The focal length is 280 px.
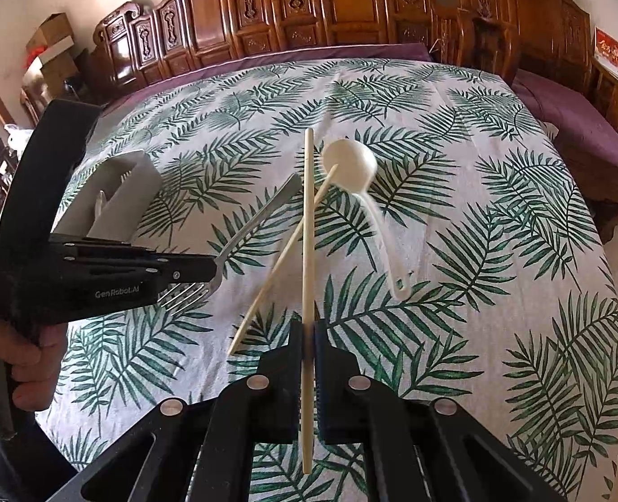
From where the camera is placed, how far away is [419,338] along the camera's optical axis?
17.4cm

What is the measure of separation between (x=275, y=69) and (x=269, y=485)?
68.2 cm

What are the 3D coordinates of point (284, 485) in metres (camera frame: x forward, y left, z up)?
(0.130, 0.015, -0.151)

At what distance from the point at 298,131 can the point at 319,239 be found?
0.183 m

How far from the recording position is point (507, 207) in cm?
22.2

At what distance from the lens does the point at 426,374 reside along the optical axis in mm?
159

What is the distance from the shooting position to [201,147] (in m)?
0.369

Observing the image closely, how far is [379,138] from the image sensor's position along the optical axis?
1.006ft

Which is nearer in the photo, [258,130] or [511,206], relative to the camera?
[511,206]

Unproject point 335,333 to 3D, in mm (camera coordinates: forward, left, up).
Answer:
(188, -18, -58)

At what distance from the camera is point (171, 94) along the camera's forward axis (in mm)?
592

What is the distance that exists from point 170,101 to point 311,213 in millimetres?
641

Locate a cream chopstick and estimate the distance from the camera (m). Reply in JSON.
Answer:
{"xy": [307, 249], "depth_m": 0.139}

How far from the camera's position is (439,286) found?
7.59 inches

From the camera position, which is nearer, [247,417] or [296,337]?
[247,417]

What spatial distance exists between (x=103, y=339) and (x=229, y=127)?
340mm

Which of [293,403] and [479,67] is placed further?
[479,67]

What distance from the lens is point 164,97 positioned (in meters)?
0.599
